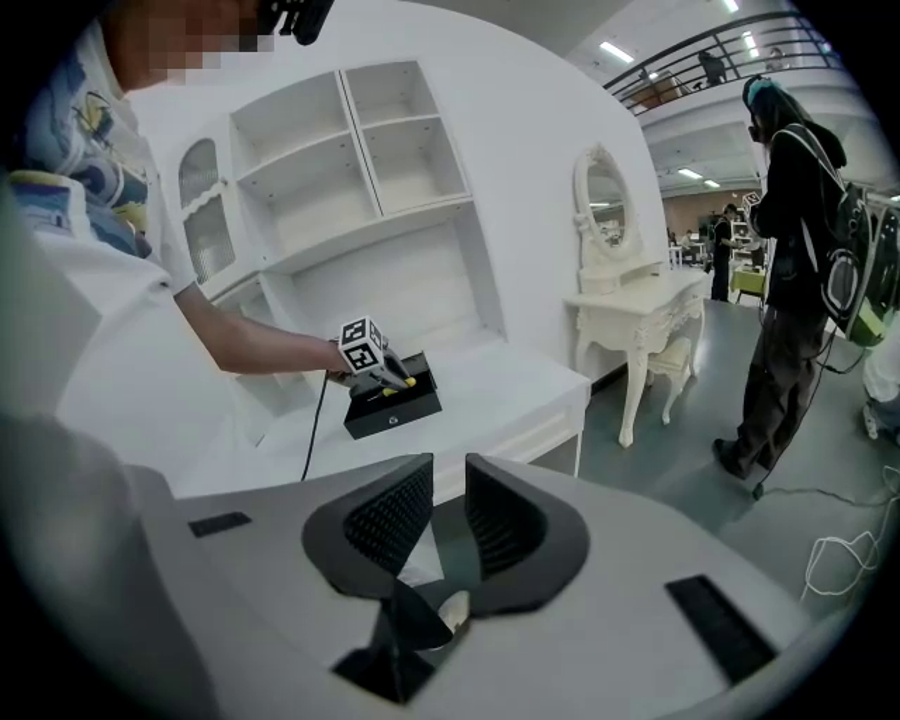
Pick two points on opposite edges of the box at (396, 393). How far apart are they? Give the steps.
Actual size ≈ 24.2 cm
Edge pixels: (348, 412), (434, 380)
Size in the image = √((434 − 348)² + (412 − 380)²) = 92 px
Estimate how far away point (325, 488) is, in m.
0.063
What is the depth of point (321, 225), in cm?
66.5
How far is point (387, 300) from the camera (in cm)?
81.3
